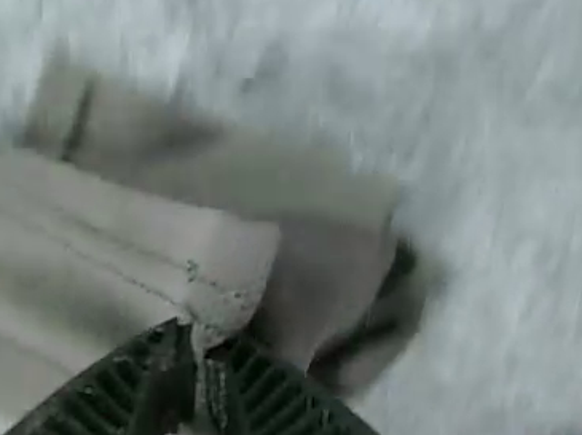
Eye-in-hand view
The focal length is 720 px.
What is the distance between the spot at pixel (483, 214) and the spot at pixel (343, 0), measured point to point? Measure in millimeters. 88 mm
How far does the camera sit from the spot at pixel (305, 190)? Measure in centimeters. 24.0 cm
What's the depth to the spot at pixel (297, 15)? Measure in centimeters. 24.7 cm
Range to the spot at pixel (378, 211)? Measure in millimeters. 246 mm
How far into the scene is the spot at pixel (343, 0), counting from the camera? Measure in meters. 0.247 m
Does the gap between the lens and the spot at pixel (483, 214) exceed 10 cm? yes
